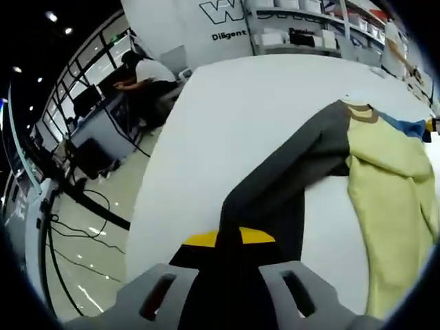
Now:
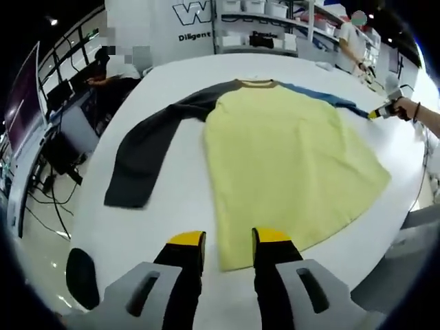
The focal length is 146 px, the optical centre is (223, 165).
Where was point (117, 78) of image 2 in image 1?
[149, 81]
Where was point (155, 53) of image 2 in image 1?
[189, 54]
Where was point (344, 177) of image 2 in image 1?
out of view
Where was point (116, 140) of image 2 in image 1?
[170, 213]
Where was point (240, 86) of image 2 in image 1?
[349, 117]
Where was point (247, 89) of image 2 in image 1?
[357, 124]
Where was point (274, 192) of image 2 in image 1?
out of view
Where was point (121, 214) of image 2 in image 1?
out of view
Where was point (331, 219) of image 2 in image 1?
out of view
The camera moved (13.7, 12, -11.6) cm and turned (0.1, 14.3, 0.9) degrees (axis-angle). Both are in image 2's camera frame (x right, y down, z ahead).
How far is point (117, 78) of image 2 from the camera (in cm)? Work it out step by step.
In image 1: (149, 81)
Lens distortion: too large to triangulate
Estimated depth: about 116.5 cm
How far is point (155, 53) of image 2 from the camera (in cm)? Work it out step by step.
In image 1: (189, 54)
Lens distortion: too large to triangulate
Estimated depth: about 170.0 cm
